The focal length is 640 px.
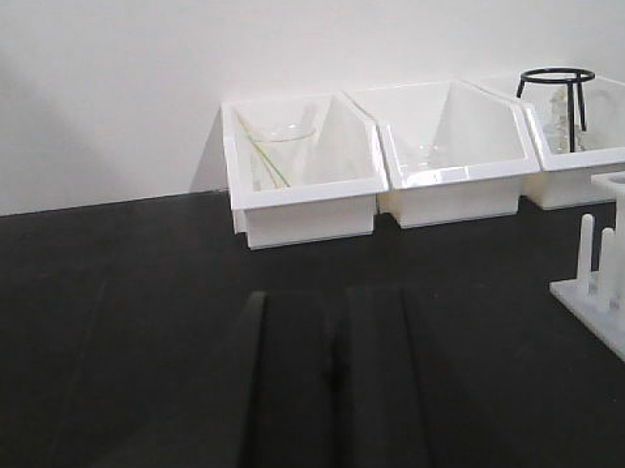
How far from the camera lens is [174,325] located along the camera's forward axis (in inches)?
21.01

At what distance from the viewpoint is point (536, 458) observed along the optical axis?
0.368 meters

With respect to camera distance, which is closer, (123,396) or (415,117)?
(123,396)

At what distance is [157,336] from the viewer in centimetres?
52.1

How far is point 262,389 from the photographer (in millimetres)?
90

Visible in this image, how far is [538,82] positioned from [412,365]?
27.07 inches

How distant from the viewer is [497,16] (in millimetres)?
814

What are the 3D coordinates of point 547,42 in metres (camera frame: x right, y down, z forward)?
(0.313, -0.255, 0.839)

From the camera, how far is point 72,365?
0.492 m

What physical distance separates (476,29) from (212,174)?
0.393 meters

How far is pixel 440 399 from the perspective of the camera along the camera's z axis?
0.283 feet

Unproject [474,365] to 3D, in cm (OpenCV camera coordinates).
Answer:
(11.1, 9.0, 45.0)

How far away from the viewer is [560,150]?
71.8 centimetres

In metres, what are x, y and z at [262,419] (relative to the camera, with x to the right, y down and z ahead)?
(-0.006, 0.023, 0.085)

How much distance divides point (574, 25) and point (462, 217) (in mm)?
358

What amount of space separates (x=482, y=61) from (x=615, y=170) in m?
0.248

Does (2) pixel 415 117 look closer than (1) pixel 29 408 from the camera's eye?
No

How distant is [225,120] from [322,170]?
0.135m

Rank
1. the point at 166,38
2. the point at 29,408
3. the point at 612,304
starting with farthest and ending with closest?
1. the point at 166,38
2. the point at 612,304
3. the point at 29,408

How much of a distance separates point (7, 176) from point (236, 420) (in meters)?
0.811

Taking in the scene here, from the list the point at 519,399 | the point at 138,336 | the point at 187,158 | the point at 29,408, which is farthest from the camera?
the point at 187,158

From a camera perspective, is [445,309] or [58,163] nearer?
[445,309]

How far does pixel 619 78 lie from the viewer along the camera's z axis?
2.870 feet
